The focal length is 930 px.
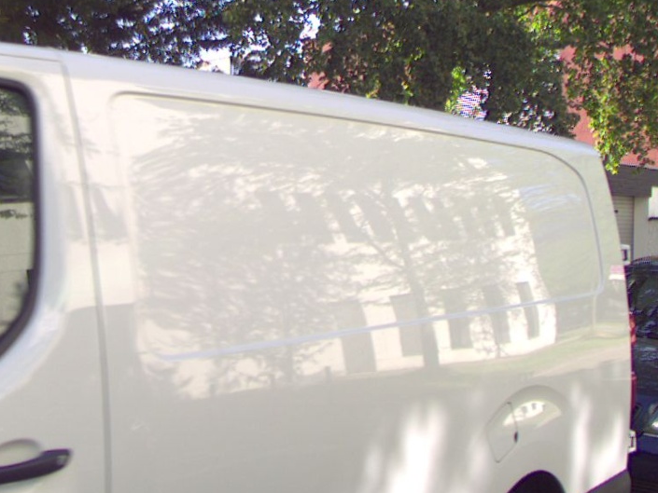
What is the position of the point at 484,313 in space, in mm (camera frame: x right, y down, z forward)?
(453, 194, 2918)

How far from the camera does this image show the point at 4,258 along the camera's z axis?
164 cm

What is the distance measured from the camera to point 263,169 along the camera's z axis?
2159 mm

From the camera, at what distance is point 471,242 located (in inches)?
116

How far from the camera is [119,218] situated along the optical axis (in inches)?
64.5

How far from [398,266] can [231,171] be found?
73cm

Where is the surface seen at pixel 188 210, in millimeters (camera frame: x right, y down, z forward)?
(-316, -79, 2071)

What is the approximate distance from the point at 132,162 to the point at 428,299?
49.3 inches

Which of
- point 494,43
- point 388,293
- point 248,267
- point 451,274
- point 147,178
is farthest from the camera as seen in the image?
point 494,43

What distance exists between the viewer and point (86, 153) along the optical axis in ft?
5.54

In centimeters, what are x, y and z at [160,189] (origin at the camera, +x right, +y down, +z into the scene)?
(-37, -12, 203)

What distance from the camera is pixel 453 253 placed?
2.86m

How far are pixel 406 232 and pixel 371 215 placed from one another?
0.56ft

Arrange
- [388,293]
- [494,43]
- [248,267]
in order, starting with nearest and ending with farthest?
[248,267]
[388,293]
[494,43]

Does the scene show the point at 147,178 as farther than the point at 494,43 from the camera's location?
No

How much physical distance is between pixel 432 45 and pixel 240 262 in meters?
6.14

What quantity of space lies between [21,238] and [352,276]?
1005mm

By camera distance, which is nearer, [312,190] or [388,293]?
[312,190]

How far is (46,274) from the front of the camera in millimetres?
1689

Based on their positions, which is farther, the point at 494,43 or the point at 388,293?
the point at 494,43

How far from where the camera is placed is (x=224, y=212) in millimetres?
1904

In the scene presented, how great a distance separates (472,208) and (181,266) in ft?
4.11

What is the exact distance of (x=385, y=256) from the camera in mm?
2591
